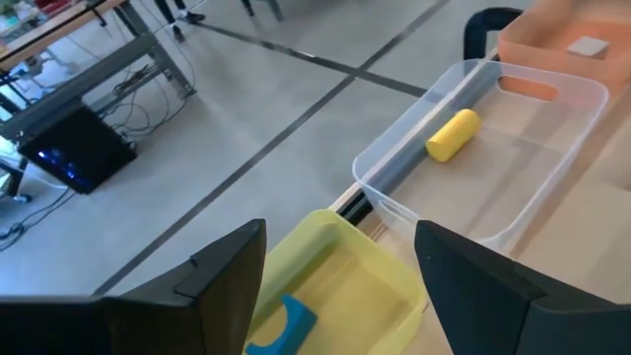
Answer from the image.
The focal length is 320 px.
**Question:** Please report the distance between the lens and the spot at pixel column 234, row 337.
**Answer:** Around 0.08 m.

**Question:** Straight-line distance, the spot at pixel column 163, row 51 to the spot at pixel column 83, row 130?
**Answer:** Around 0.98 m.

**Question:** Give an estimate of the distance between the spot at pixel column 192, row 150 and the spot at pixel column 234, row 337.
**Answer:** Around 2.35 m.

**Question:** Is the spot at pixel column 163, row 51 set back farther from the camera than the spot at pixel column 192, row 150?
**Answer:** Yep.

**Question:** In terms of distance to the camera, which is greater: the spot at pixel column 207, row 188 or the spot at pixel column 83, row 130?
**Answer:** The spot at pixel column 83, row 130.

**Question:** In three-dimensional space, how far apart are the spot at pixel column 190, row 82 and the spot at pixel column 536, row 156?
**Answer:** Around 3.16 m.

